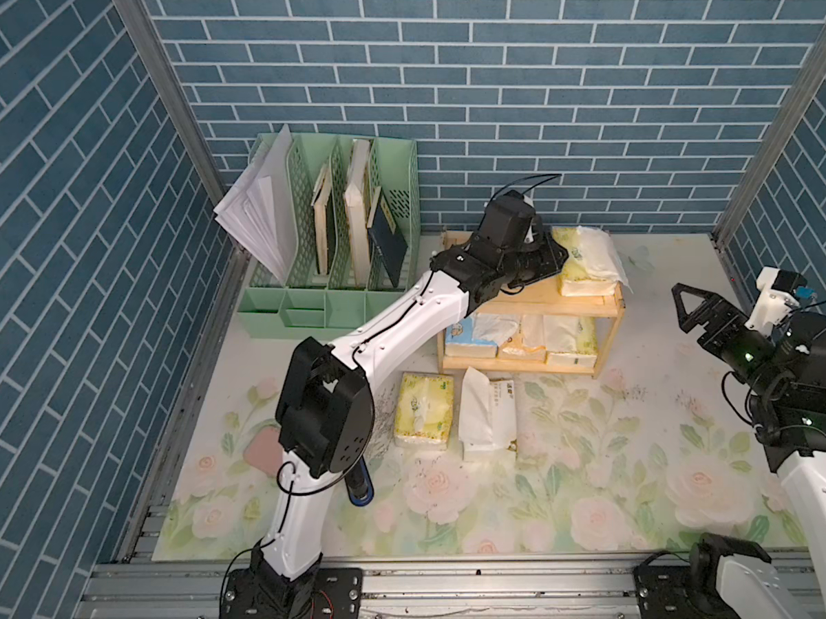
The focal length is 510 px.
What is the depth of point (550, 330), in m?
0.985
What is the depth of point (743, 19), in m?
0.888
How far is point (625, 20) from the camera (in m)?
0.884
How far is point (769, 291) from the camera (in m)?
0.666
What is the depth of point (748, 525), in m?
0.825
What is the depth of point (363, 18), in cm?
88.0
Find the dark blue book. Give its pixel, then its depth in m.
(385, 232), 1.107 m
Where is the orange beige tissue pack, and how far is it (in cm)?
(515, 346), 96.0 cm
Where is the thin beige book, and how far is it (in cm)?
(322, 194), 101.3 cm
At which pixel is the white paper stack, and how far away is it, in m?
(259, 216), 0.929 m
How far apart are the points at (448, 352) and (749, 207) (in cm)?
78.6
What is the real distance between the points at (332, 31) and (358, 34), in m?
0.046
